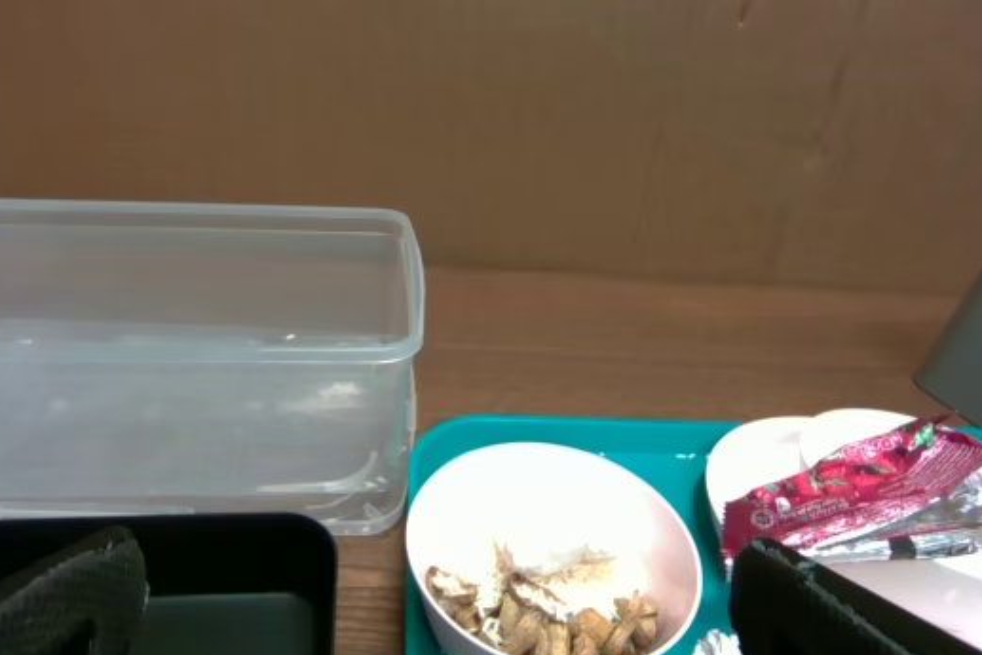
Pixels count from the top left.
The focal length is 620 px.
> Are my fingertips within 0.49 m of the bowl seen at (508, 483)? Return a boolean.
true
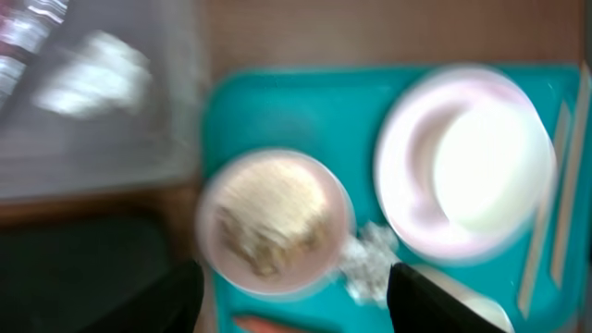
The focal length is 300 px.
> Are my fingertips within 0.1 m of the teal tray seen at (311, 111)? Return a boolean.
false
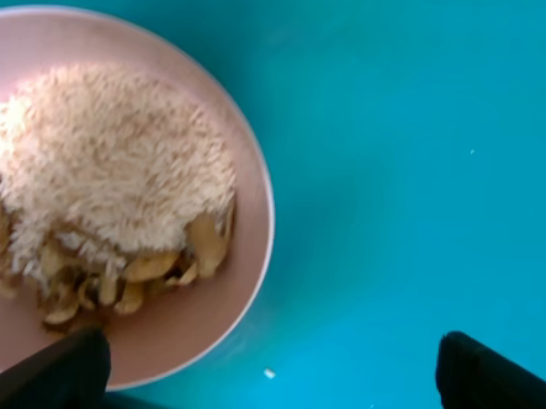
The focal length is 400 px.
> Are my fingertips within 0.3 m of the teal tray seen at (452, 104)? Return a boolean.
true
